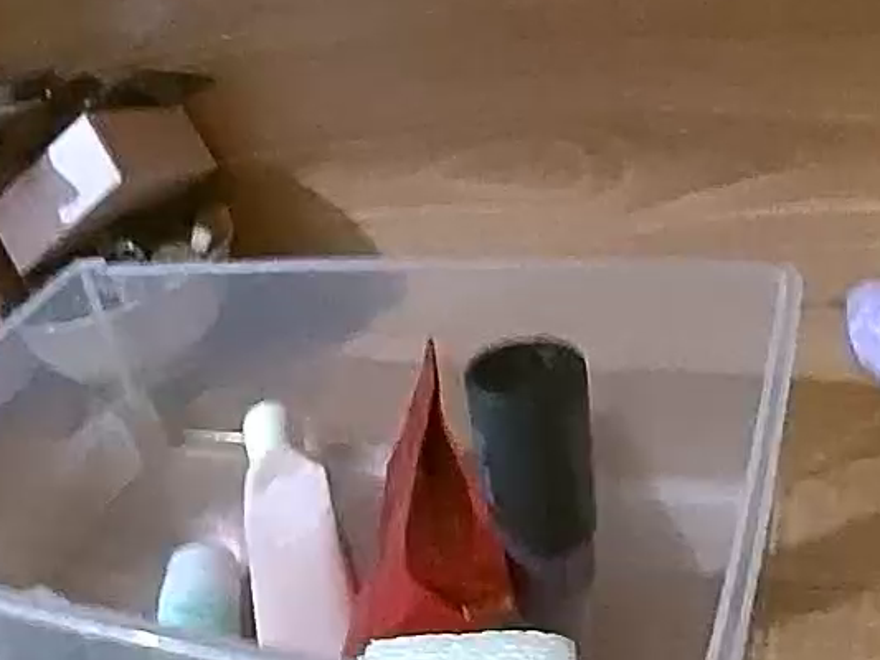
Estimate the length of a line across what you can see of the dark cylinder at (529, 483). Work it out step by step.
Physical span ≈ 2.4 cm
Edge pixels: (482, 487), (593, 479)
Span in pixels = √((593 - 482)² + (487 - 479)²) = 111 px
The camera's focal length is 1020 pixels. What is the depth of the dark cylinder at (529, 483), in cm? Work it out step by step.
Distance from the camera = focal length · physical span / span in pixels = 1020 · 2.4 / 111 = 22.1 cm
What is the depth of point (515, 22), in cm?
36.0
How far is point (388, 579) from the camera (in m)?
0.223
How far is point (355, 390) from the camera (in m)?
0.346
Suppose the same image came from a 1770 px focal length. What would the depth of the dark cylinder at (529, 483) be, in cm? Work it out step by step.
Distance from the camera = focal length · physical span / span in pixels = 1770 · 2.4 / 111 = 38.3 cm
